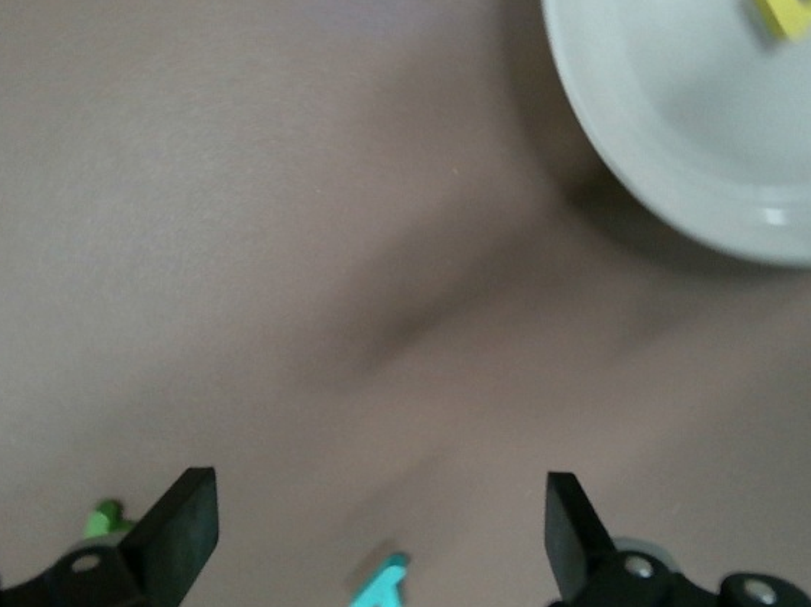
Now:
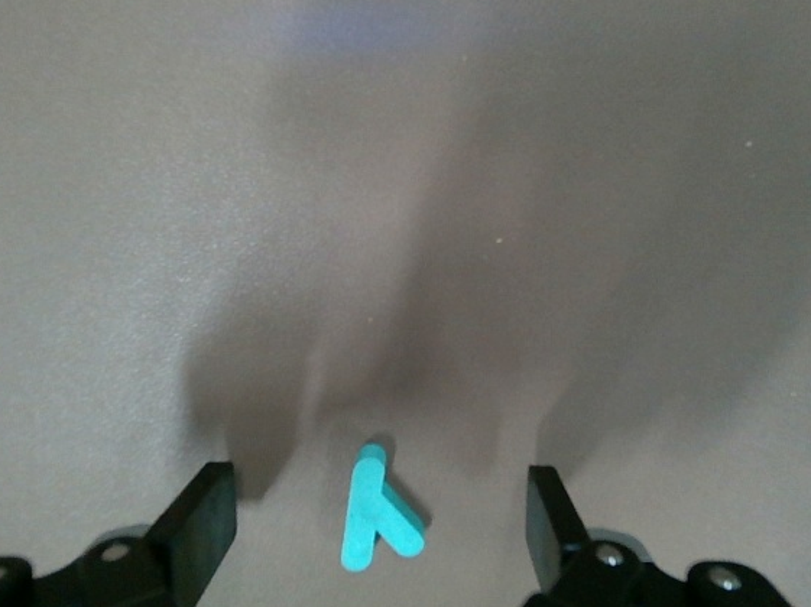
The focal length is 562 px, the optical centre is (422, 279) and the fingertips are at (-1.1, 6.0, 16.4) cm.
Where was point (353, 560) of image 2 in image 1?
out of view
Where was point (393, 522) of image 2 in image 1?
[390, 601]
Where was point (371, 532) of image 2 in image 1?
[373, 601]
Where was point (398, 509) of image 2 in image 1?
[396, 597]
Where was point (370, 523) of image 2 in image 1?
[375, 596]
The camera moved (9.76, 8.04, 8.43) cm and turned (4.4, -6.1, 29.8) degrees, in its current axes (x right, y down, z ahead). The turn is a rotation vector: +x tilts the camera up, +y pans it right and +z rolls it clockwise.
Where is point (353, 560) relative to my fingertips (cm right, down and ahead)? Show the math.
Same point in image 1: out of view, so can't triangulate
Depth ≈ 15.4 cm
Right of the camera = (x − centre x) × depth ÷ focal length = (353 − 422) × 15.4 ÷ 562 = -1.9 cm
Down from the camera = (y − centre y) × depth ÷ focal length = (560 − 279) × 15.4 ÷ 562 = 7.7 cm
From the fingertips = (right, down, depth) − fingertips = (-1.9, 7.7, 15.4) − (-1.1, 6.0, 16.4) = (-0.8, 1.7, -1.0) cm
Between the fingers? maybe
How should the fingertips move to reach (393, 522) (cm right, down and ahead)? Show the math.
Same point in image 1: (390, 601)
Lens distortion: small
Without the rotation = (390, 601) rotated by (-4.4, 6.1, -29.8) degrees = (634, 620)
Parallax in x = 634 − 393 = 241 px
Pixels from centre = 634 − 422 = 212 px
Depth = (focal length × move right − pixels from centre × move ahead) ÷ parallax = (562 × 9.76 − 212 × 8.43) ÷ 241 = (5485.12 − 1787.16) ÷ 241 = 3697.96 ÷ 241 = 15.3 cm
Right of the camera = (x − centre x) × depth ÷ focal length = (393 − 422) × 15.3 ÷ 562 = -0.8 cm
Down from the camera = (y − centre y) × depth ÷ focal length = (522 − 279) × 15.3 ÷ 562 = 6.6 cm
From the fingertips = (right, down, depth) − fingertips = (-0.8, 6.6, 15.3) − (-1.1, 6.0, 16.4) = (0.3, 0.6, -1.1) cm
Between the fingers? yes
